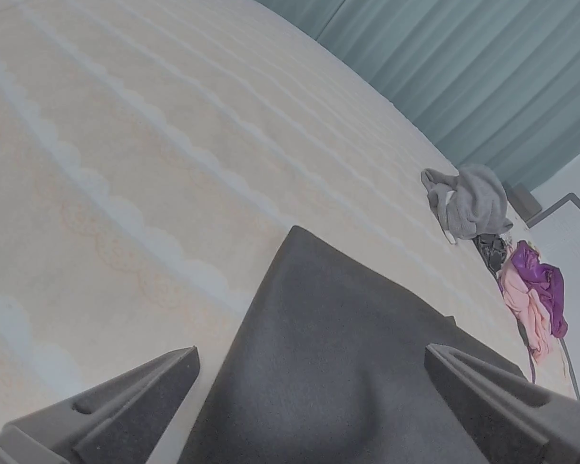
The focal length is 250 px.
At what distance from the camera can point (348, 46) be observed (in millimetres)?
1223

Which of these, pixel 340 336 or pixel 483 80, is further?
pixel 483 80

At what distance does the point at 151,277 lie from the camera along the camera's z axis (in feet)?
0.37

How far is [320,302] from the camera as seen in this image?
139mm

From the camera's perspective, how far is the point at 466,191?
385 millimetres

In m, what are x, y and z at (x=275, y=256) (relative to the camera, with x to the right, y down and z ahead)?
(-0.009, 0.015, 0.153)

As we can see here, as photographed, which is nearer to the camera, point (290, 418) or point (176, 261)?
point (290, 418)

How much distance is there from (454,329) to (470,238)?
1.267 ft

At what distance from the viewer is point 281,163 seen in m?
0.23

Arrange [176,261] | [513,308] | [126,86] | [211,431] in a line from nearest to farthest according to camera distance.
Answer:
[211,431] → [176,261] → [126,86] → [513,308]

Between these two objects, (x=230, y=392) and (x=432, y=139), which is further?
(x=432, y=139)

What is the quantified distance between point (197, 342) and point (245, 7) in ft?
3.44

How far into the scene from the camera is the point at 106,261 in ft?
0.34

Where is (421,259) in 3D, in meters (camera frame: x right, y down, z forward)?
(0.157, 0.033, 0.270)

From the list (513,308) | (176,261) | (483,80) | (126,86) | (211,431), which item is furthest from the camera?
(483,80)

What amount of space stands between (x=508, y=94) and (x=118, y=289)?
178.0 cm

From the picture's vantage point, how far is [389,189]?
336mm

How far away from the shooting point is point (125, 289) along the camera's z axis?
103mm

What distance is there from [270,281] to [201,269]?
3.8 centimetres

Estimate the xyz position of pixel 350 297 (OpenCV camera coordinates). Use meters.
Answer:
(0.038, 0.042, 0.151)

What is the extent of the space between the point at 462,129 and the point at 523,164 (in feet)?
1.62

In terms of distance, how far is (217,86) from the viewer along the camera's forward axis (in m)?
0.25

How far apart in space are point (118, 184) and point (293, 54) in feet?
1.93
